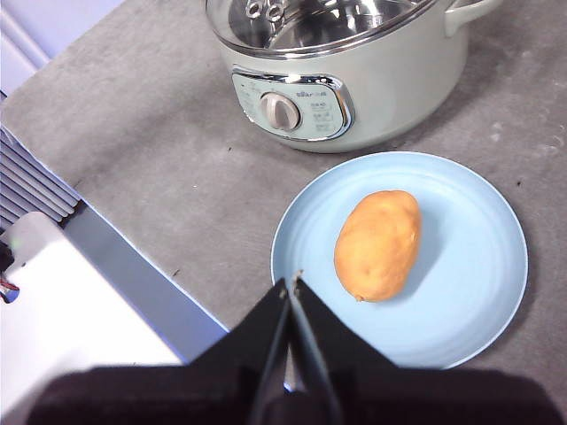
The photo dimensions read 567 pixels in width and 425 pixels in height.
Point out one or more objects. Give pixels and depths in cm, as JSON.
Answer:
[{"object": "potato", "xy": [378, 245], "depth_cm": 29.3}, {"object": "steamer", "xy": [399, 98], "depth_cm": 35.1}, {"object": "plate", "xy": [478, 293], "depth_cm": 30.8}, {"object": "lid", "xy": [328, 21], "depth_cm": 47.3}]

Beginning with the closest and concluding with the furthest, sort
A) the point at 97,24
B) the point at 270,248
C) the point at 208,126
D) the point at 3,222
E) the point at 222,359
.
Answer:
the point at 222,359, the point at 270,248, the point at 208,126, the point at 97,24, the point at 3,222

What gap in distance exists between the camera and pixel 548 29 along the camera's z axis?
0.434 m

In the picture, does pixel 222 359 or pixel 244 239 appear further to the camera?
pixel 244 239

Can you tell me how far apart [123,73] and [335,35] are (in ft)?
1.168

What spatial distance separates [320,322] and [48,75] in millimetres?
789

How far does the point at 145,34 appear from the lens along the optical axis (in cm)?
68.2

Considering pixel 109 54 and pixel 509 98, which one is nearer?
pixel 509 98

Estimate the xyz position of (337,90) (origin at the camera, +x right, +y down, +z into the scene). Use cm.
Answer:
(3.9, -9.9, 32.9)

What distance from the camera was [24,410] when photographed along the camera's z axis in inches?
14.77

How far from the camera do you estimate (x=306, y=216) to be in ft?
1.247

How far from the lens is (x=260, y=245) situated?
39.3cm

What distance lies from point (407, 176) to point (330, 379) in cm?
32.4

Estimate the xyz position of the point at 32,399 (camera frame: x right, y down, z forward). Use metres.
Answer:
(-0.244, 0.178, 0.376)

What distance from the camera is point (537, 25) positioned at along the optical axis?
44.3cm

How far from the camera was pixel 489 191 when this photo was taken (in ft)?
1.090

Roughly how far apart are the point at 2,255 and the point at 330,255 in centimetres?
39.5

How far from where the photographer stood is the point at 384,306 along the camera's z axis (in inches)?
12.73
